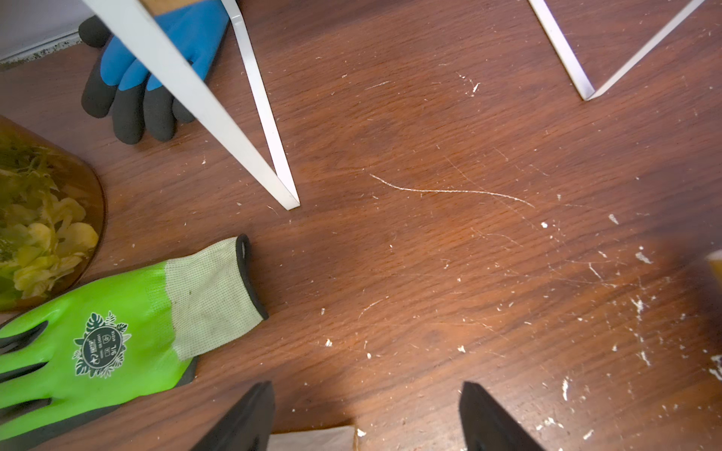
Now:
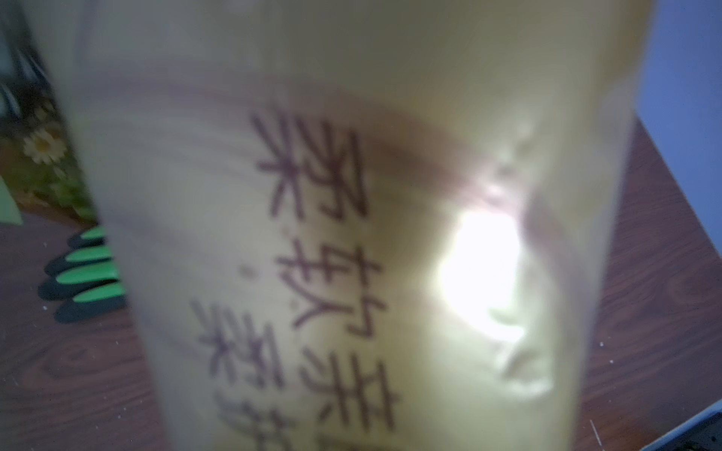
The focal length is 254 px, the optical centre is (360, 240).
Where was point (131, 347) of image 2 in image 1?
out of view
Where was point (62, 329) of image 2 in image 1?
out of view
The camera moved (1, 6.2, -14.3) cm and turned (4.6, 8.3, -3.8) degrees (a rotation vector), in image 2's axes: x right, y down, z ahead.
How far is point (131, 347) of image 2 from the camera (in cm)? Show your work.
Match in image 1: out of view, so can't triangulate
Depth by eye ≈ 27.5 cm
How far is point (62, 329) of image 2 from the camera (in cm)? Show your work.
Match in image 1: out of view, so can't triangulate
Depth by eye ≈ 27.0 cm
